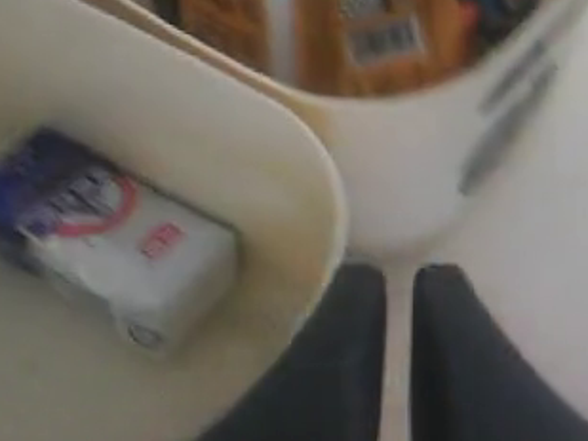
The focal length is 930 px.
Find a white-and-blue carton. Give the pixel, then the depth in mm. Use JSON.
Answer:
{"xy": [101, 232], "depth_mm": 380}

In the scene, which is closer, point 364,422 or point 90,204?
point 364,422

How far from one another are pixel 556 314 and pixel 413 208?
0.263 feet

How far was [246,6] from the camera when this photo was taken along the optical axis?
346 mm

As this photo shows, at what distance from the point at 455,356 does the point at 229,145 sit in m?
0.236

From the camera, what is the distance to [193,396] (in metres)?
0.382

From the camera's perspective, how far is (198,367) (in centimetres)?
38.7

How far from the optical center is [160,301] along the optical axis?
0.363 m

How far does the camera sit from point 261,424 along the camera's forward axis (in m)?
0.081

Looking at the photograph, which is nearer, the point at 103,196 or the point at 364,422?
the point at 364,422

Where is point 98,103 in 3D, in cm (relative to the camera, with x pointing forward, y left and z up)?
(36.0, 7.3, 4.4)

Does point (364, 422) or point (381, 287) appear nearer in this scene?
point (364, 422)

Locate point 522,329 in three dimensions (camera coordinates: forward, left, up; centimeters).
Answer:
(38.7, -9.4, -4.6)

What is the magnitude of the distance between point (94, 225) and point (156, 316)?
47 mm

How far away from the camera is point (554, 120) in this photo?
1.414 feet

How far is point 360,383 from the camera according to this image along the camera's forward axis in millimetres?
88

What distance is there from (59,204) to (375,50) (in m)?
0.140

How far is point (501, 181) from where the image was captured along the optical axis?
0.419 m
